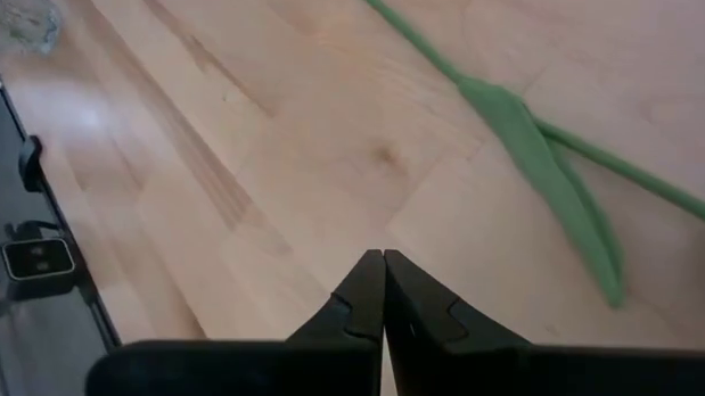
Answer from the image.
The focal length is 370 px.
Along the camera's viewing axis, the spot at (x=174, y=26) is 26.8 cm out.
Measured in 3D, the distance from the spot at (x=269, y=272) to the spot at (x=174, y=26) is 19.8 cm.
The real-world distance between the spot at (x=243, y=266) and the spot at (x=639, y=285) is approximately 19.0 cm.
In this image, the depth of the spot at (x=308, y=186) is roughly 19.6 cm.
